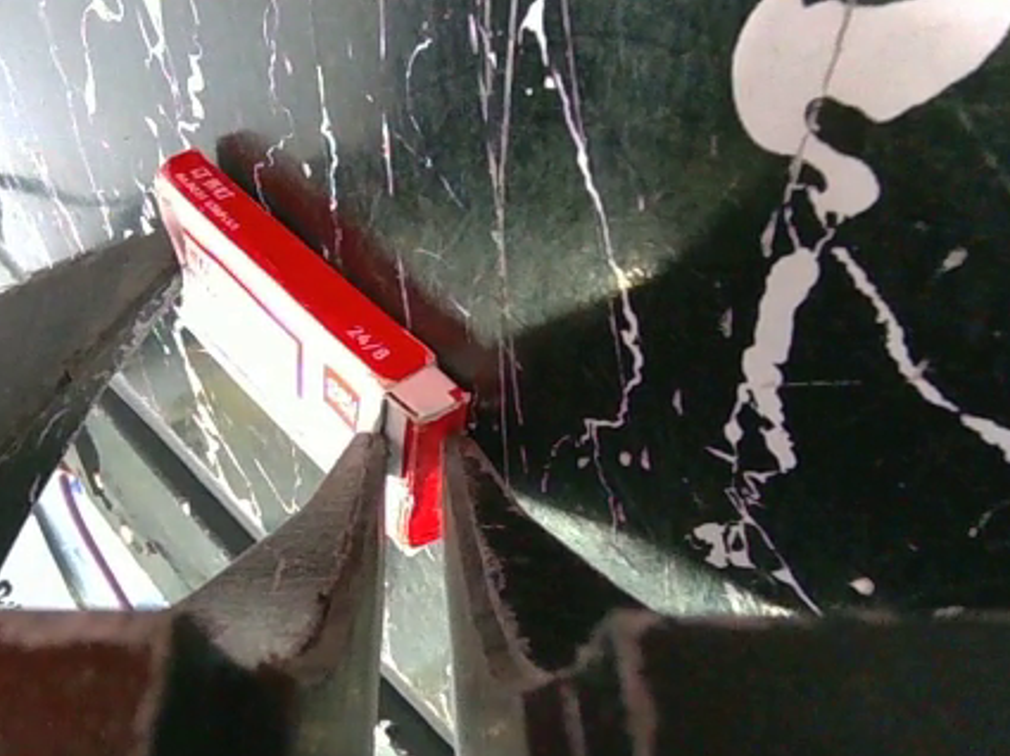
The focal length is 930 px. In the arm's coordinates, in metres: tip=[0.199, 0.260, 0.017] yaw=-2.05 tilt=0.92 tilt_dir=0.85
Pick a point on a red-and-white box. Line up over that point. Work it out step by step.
Red-and-white box: at (326, 362)
Spot straight below the gripper: (451, 437)
Error right in the picture ≈ -0.018 m
Error up in the picture ≈ 0.011 m
Picture right, in the arm's axes = (cos(yaw), sin(yaw)) = (cos(-2.05), sin(-2.05)) = (-0.461, -0.887)
Picture up, in the arm's axes = (-sin(yaw), cos(yaw)) = (0.887, -0.461)
Move = error right · picture right + error up · picture up = -0.018 · (-0.461, -0.887) + 0.011 · (0.887, -0.461) = (0.018, 0.011) m
Goal = tip + move = (0.199, 0.260) + (0.018, 0.011) = (0.217, 0.271) m
Distance to move = √(0.018² + 0.011²) = 0.021 m
Lined up to begin with (within 0.02 m)? 0.021 ≥ 0.02, so no
